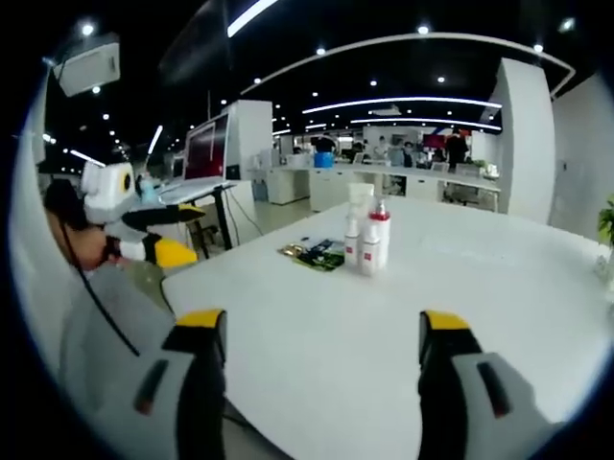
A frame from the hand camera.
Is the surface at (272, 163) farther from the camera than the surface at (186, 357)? yep
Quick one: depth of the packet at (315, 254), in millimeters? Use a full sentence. The z-distance from the camera to the packet at (315, 254) is 503 millimeters.
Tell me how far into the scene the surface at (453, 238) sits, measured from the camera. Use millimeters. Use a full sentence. Measured from the camera, the surface at (453, 238) is 544 millimeters away.
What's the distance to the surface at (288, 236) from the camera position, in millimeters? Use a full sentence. In this image, the depth of the surface at (288, 236) is roughly 626 millimeters.
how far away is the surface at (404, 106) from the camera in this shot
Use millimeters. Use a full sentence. The distance from the camera to the surface at (404, 106) is 4386 millimeters.
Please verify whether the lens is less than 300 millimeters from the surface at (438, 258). nope
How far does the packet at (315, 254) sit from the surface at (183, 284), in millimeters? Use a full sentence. The 3D distance between the surface at (183, 284) and the packet at (315, 254) comes to 340 millimeters.
